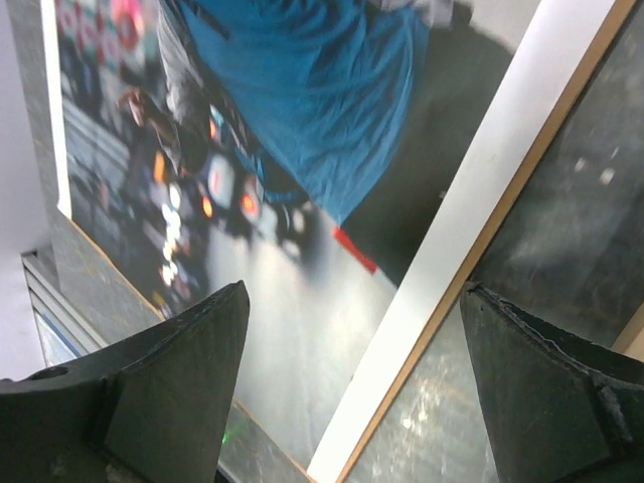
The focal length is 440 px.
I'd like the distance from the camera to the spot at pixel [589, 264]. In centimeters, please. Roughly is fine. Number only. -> 12
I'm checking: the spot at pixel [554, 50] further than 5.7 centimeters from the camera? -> yes
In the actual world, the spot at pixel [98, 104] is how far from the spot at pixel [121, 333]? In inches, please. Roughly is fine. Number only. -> 8
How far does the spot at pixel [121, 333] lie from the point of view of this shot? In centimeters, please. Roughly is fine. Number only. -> 38
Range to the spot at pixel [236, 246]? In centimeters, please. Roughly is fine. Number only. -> 23
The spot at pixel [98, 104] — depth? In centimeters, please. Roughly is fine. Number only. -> 28
